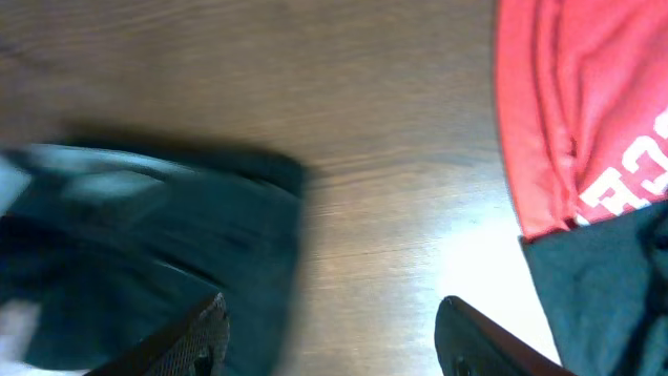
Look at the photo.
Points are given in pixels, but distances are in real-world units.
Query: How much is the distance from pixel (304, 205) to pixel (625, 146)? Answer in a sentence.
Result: From pixel (304, 205) to pixel (625, 146) it is 29 centimetres.
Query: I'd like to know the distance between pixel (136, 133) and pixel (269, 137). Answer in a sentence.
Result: A string stretched from pixel (136, 133) to pixel (269, 137) would measure 13 centimetres.
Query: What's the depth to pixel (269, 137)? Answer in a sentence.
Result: From where the picture was taken, pixel (269, 137) is about 32 centimetres away.
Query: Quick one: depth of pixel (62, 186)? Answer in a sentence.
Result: In camera coordinates, pixel (62, 186) has a depth of 32 centimetres.
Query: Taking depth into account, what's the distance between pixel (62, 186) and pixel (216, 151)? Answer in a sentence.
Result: The actual distance between pixel (62, 186) and pixel (216, 151) is close to 15 centimetres.
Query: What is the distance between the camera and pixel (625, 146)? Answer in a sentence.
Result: Judging by eye, pixel (625, 146) is 29 centimetres from the camera.
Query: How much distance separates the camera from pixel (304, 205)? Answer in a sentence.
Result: Pixel (304, 205) sits 33 centimetres from the camera.
